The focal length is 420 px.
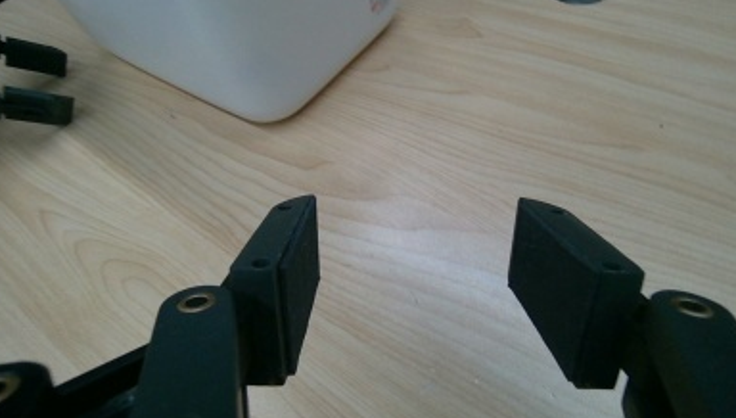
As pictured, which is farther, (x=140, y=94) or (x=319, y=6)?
(x=140, y=94)

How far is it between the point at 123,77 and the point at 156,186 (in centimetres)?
13.9

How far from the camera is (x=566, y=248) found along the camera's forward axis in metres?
0.079

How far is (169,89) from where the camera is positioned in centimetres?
34.0

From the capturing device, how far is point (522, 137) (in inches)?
10.20

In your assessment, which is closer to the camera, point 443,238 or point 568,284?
point 568,284

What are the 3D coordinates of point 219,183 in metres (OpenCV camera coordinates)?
(-0.097, -0.017, 0.276)

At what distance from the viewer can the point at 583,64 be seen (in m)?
0.288

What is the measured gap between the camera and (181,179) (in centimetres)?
28.4

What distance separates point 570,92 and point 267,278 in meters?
0.269

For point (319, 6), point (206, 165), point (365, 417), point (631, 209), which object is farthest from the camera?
point (206, 165)

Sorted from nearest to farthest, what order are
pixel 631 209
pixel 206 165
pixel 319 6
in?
1. pixel 631 209
2. pixel 319 6
3. pixel 206 165

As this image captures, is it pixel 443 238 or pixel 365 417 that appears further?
pixel 443 238

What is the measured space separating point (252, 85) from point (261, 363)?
0.721 feet

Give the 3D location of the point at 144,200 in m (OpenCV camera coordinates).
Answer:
(-0.147, -0.006, 0.278)

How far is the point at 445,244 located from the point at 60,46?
41.3cm

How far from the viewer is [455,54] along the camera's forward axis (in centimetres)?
31.2

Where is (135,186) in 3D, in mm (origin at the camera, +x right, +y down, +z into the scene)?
(-157, -15, 286)

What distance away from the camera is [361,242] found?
23.6 centimetres

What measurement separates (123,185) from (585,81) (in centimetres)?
32.2

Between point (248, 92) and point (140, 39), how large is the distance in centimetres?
9.7

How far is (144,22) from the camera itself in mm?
268

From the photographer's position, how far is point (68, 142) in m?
0.323
